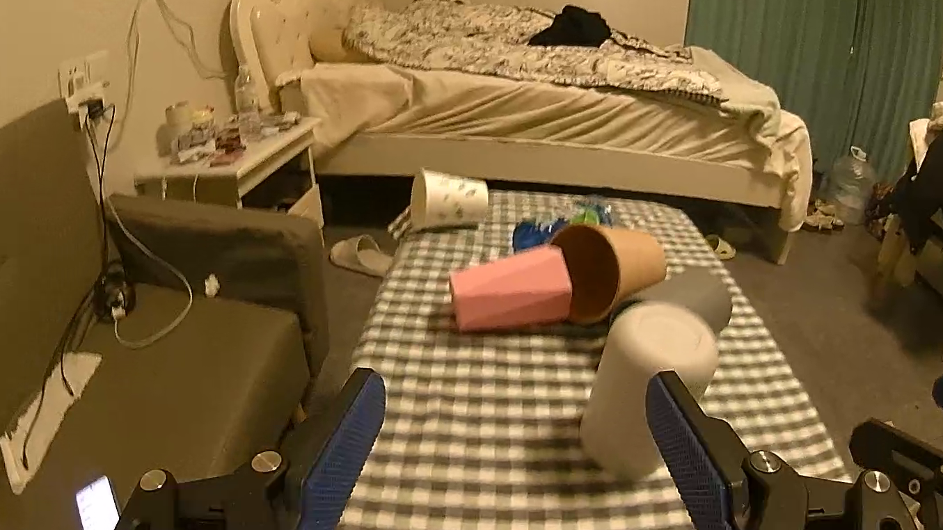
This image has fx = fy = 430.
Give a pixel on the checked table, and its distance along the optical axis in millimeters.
(489, 484), 247 millimetres

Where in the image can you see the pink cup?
(510, 289)

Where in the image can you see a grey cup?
(701, 293)

